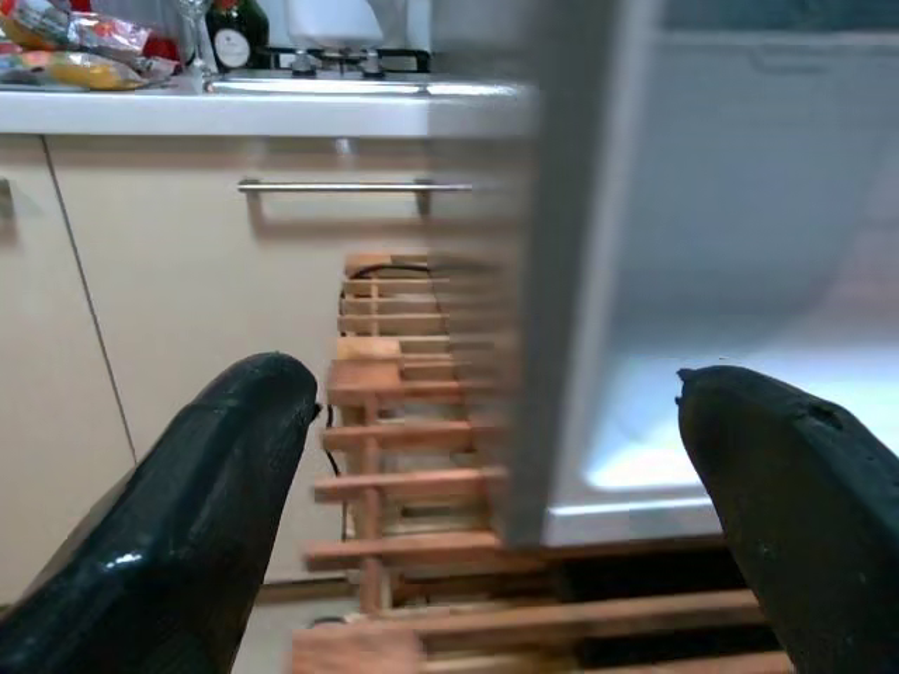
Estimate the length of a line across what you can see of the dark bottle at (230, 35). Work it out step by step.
Actual size ≈ 9.3 cm
Endpoints: (210, 35), (268, 35)
Size in the image = 268 − 210 = 58 px
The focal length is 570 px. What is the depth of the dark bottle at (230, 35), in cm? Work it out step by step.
Distance = focal length × actual size / size in the image = 570 × 9.3 / 58 = 91.4 cm
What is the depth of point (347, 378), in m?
0.396
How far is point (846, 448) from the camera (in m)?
0.067
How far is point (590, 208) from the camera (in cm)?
19.5
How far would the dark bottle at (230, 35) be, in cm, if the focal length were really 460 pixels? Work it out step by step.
Distance = focal length × actual size / size in the image = 460 × 9.3 / 58 = 73.8 cm
